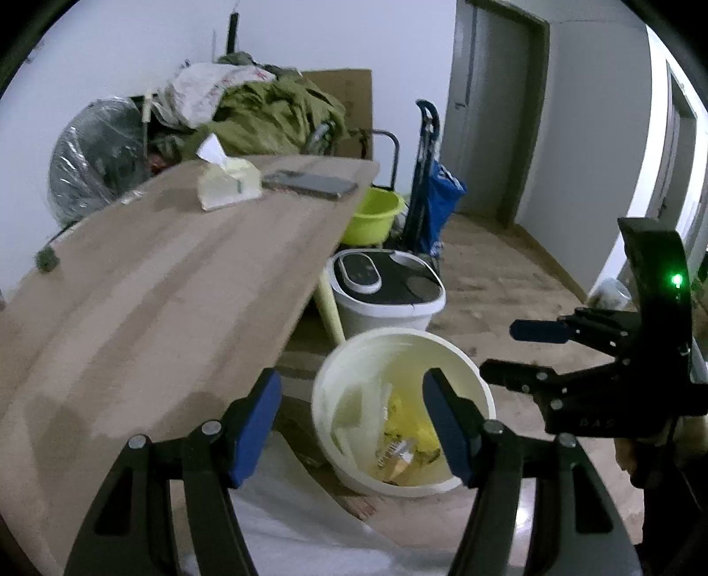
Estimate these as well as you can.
Please report the distance between the lens and the wooden table at (155, 310). Give it in centimetres. Number only.
Answer: 19.5
Find the depth of point (536, 215). Give it in centimetres. Number only.
Answer: 188.5
I need to know which is nearer the camera, the cream waste bin at (447, 344) or point (152, 312).
Answer: point (152, 312)
How far are the cream waste bin at (447, 344) and point (534, 374) from each other? Give it in centimetres. Number only.
Answer: 23.1
What is the distance between the camera and point (534, 374)? Give it in centimetres. Number only.
Answer: 13.5
point (367, 412) or point (262, 348) nearer to camera
Answer: point (262, 348)
I need to know: is point (516, 112) over 80 cm from the camera? (yes/no)
Answer: Yes.
